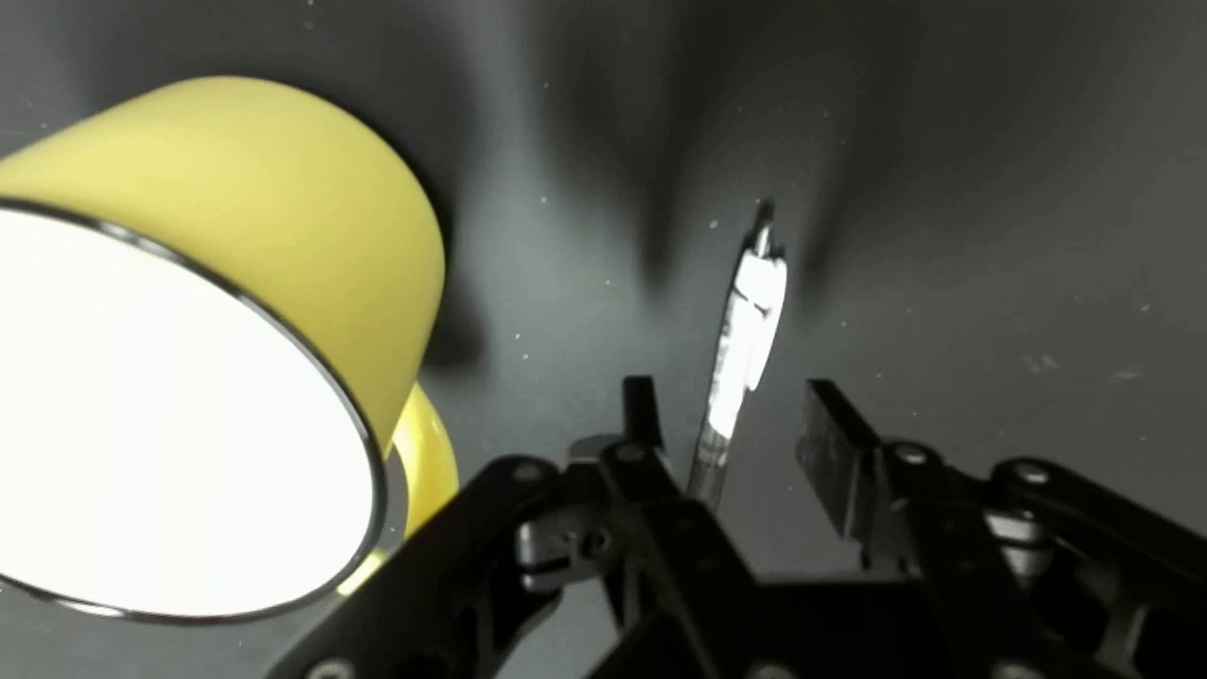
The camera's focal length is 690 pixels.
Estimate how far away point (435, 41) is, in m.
0.161
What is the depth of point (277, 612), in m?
0.145
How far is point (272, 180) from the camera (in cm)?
12.6
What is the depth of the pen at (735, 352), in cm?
21.6
